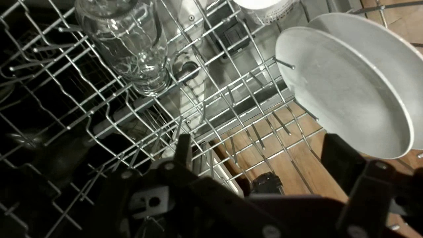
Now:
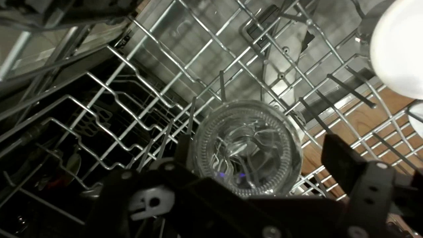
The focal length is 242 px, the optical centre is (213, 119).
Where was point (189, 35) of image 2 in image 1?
hidden
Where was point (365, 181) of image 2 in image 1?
on the gripper
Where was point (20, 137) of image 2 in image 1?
out of view
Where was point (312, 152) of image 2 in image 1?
[250, 154]
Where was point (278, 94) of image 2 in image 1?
[188, 33]
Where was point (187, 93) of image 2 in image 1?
hidden
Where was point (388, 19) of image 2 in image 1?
out of view
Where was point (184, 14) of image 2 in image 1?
out of view
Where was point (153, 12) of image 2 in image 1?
out of view
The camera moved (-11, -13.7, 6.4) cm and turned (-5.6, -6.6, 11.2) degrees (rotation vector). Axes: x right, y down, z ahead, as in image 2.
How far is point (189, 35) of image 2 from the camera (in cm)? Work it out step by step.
Same point in image 1: hidden, so can't triangulate
Estimated depth: about 65.5 cm
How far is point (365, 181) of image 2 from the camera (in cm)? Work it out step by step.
Same point in image 1: it moves with the camera, so can't triangulate
Estimated depth: about 9.5 cm
